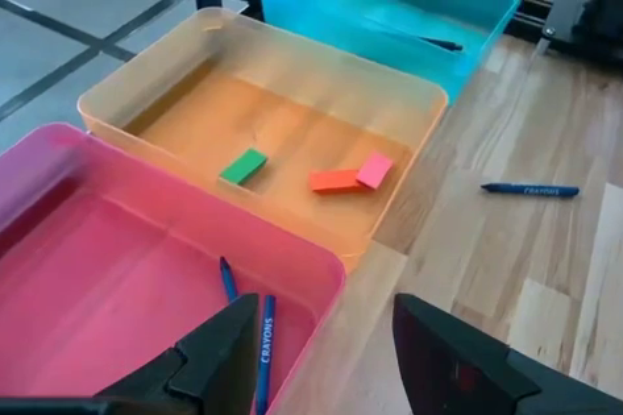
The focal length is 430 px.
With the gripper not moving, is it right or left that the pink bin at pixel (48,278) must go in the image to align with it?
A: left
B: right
B
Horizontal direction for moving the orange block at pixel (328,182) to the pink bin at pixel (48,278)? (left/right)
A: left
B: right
A
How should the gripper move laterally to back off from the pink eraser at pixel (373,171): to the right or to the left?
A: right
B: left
B
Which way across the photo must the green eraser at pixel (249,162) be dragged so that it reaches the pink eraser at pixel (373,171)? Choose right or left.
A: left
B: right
B
